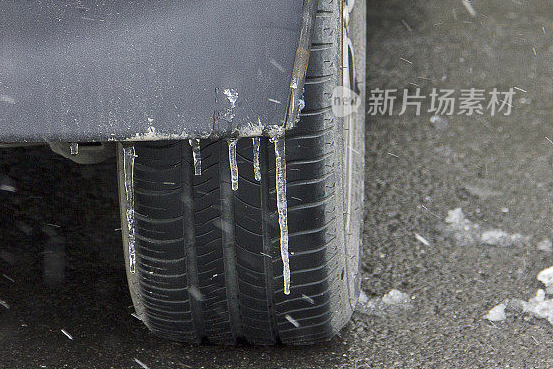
Q: Actual length of the icicle seen at (282, 205), please.
A: About 0.15 m.
Q: Find the distance between the icicle seen at (282, 205) and the camera.
A: About 1.40 m.
